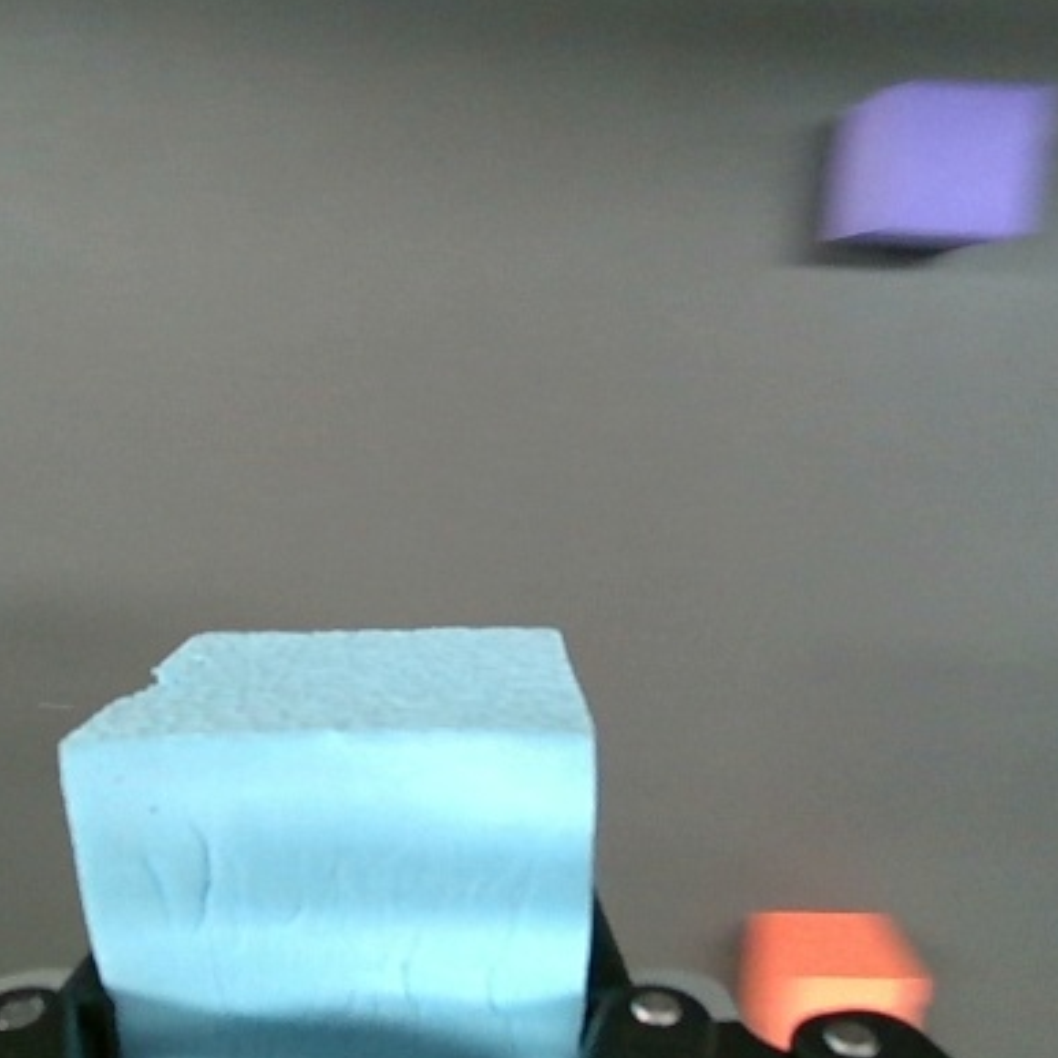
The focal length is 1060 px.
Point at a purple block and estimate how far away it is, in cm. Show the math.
Pixel: (939, 165)
Edges: (937, 248), (943, 82)
Size in pixels = √((943 − 937)² + (248 − 82)²) = 166 px
Real size ≈ 6.7 cm
Depth = focal length × real size ÷ size in pixels = 1060 × 6.7 ÷ 166 = 42.8 cm
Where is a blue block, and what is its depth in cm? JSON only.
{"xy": [334, 813], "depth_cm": 11.7}
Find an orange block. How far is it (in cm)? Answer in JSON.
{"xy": [832, 969], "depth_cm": 53.2}
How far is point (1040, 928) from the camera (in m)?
0.570
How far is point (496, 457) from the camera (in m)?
0.536
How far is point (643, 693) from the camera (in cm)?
55.6
